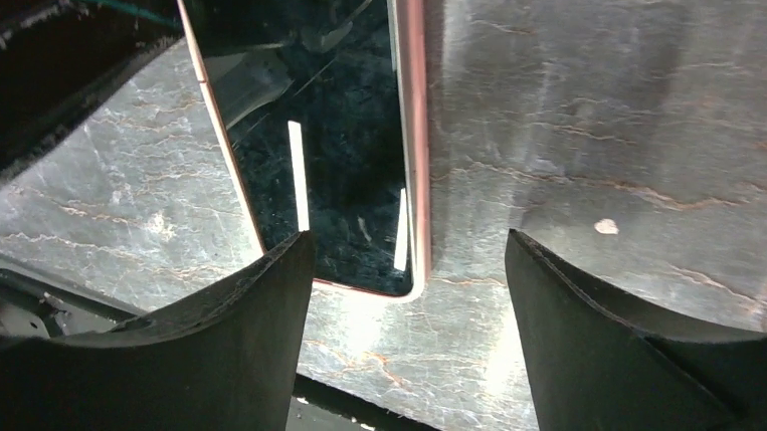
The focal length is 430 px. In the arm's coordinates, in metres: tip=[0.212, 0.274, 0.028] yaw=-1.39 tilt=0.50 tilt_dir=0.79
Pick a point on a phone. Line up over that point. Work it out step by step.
Phone: at (303, 16)
Spot straight below the gripper: (418, 226)
Gap right in the picture ~ -0.034 m
Gap up in the picture ~ 0.072 m
Picture right, in the arm's axes = (cos(yaw), sin(yaw)) = (cos(-1.39), sin(-1.39)) = (0.180, -0.984)
Picture up, in the arm's axes = (-sin(yaw), cos(yaw)) = (0.984, 0.180)
Move = gap right * picture right + gap up * picture up = -0.034 * (0.180, -0.984) + 0.072 * (0.984, 0.180) = (0.065, 0.046) m
New position = tip + move = (0.212, 0.274) + (0.065, 0.046) = (0.277, 0.320) m
Length of the move = sqrt(0.065**2 + 0.046**2) = 0.080 m
Lined up to begin with (within 0.02 m)? 0.080 >= 0.02, so no
